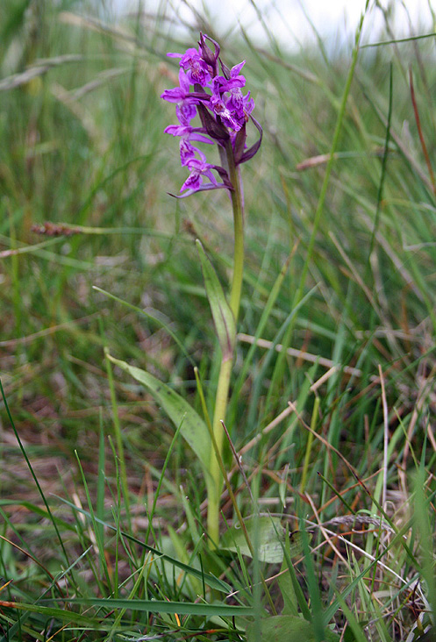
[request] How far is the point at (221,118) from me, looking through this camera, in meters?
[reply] 0.209
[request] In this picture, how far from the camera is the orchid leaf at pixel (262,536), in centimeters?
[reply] 21.8
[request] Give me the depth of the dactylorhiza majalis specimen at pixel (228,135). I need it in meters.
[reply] 0.216
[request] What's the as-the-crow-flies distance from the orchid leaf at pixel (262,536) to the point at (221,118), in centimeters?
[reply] 16.1
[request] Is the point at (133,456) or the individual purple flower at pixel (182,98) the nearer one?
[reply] individual purple flower at pixel (182,98)
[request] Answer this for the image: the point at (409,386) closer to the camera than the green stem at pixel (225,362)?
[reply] No
